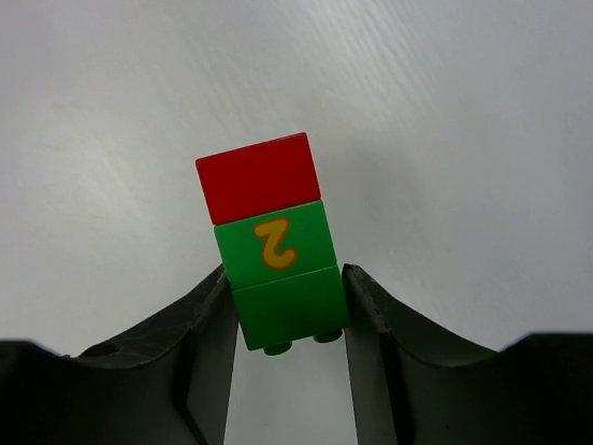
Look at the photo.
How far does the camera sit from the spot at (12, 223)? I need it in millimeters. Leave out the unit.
195

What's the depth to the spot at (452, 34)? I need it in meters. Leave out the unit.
0.174

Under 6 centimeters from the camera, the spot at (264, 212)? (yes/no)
No.

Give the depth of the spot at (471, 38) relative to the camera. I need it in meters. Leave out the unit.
0.174

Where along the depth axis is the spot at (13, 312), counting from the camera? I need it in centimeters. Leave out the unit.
20.0

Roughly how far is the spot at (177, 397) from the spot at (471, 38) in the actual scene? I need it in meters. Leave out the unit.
0.174

